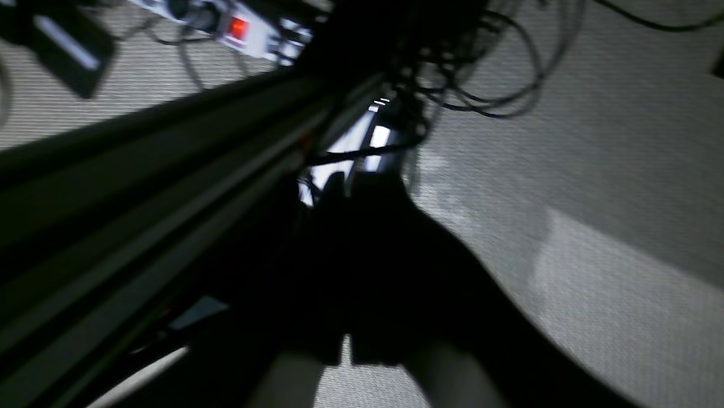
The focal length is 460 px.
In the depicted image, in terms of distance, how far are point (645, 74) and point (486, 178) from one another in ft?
0.730

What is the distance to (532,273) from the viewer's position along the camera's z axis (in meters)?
0.678

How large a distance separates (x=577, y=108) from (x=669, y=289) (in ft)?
0.995

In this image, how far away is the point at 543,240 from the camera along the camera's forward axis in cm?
65.1

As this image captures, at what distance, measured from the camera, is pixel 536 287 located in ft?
2.250

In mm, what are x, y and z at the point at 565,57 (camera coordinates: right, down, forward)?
(244, -175, 548)

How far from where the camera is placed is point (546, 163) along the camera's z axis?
0.605 metres

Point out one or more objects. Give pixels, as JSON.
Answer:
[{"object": "dark frame rail", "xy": [85, 192]}]

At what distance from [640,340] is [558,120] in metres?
0.378

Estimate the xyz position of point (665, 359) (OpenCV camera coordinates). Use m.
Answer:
(0.472, 0.241, 0.691)

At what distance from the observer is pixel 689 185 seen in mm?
578

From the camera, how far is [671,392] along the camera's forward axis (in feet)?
2.344

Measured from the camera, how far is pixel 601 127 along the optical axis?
573 millimetres

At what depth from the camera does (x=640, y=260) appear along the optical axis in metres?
0.633

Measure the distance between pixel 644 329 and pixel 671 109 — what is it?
33.4 centimetres
